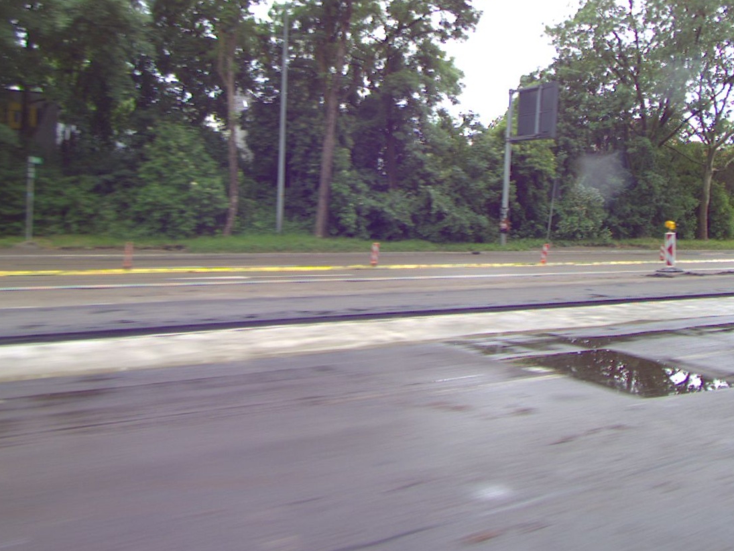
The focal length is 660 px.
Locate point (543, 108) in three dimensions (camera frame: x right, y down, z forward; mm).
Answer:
(7916, -7234, 29646)

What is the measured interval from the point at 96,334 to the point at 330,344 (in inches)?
112

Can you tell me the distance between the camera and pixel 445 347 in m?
8.00

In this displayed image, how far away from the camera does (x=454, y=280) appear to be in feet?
47.6

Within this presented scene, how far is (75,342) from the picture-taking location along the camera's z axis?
744 cm

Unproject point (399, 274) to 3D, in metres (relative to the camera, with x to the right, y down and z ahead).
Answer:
(0.76, -0.03, 15.73)

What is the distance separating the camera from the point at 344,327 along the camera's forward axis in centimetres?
913

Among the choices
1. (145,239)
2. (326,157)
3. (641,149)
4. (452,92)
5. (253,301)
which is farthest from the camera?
(641,149)

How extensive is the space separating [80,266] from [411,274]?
25.2 feet

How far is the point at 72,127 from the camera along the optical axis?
27314 millimetres

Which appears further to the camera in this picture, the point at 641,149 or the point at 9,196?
the point at 641,149

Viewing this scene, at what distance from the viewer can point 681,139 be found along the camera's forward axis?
4388 centimetres

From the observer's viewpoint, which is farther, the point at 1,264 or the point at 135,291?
the point at 1,264

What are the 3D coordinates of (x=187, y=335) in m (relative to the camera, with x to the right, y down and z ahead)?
(-2.23, 0.71, 8.15)

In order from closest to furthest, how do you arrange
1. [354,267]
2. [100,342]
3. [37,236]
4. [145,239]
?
[100,342]
[354,267]
[37,236]
[145,239]

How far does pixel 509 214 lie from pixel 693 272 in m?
18.8

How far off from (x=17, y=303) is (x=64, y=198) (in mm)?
15762

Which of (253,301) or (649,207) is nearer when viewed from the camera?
(253,301)

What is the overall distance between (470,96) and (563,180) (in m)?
8.07

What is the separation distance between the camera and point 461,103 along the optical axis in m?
40.3

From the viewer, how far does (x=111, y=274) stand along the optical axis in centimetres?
1370

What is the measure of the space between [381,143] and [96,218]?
15.4m

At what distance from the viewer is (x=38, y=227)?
2249cm
